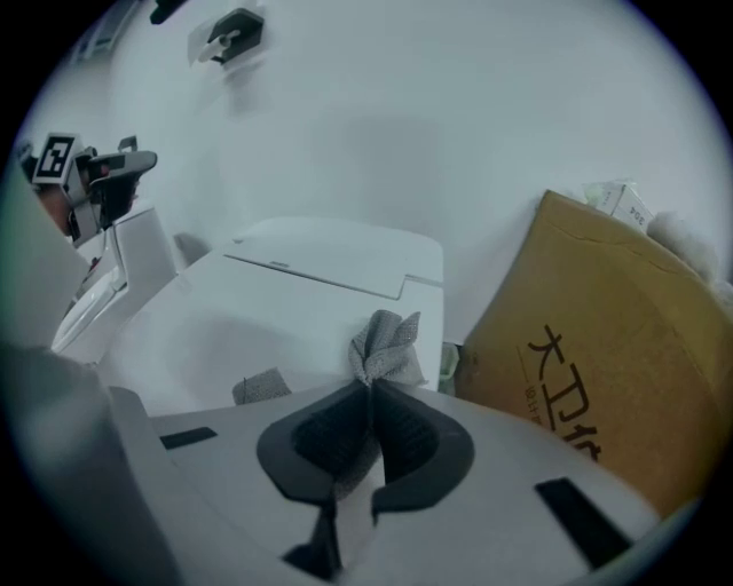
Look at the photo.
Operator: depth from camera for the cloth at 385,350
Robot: 122 millimetres
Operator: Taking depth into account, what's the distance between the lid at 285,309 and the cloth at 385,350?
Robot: 115 millimetres
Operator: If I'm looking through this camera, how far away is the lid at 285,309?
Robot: 173 millimetres
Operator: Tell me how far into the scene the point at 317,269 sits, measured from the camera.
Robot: 226 millimetres
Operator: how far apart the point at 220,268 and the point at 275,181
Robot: 360 millimetres
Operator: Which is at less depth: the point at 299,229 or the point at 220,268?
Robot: the point at 220,268
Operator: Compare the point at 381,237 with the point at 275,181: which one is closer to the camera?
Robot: the point at 381,237
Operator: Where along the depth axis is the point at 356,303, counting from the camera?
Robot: 184 millimetres
